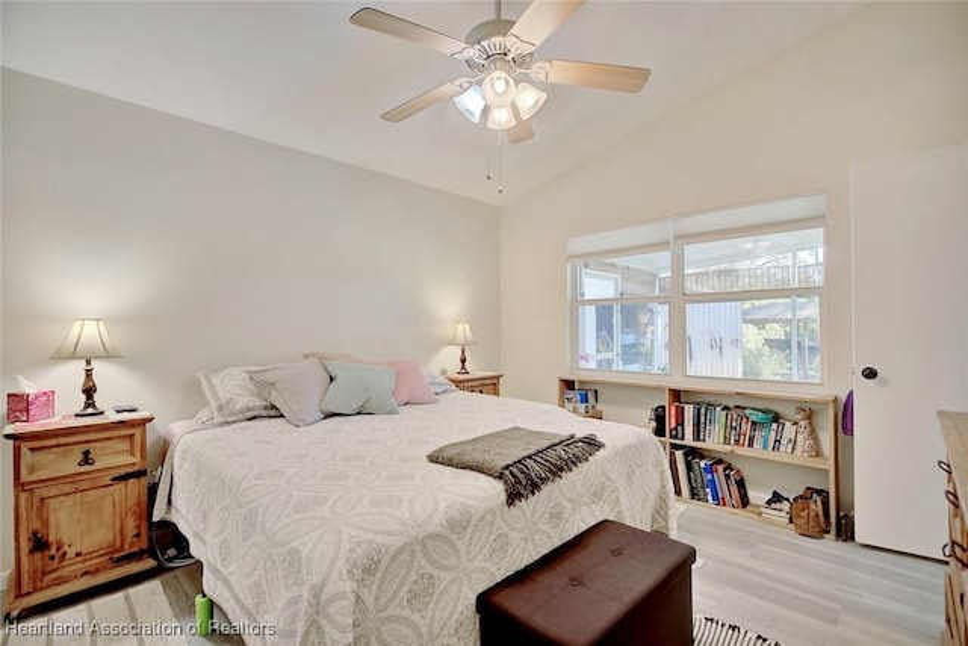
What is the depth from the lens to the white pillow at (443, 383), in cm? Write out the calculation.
Edges: (425, 374), (457, 389)
Physical span across the line of sight ≈ 26.2 cm
Span in pixels = √((457 - 425)² + (389 - 374)²) = 35 px
Focal length ≈ 450 px
Distance from the camera = focal length × physical span / span in pixels = 450 × 26.2 / 35 = 336.9 cm
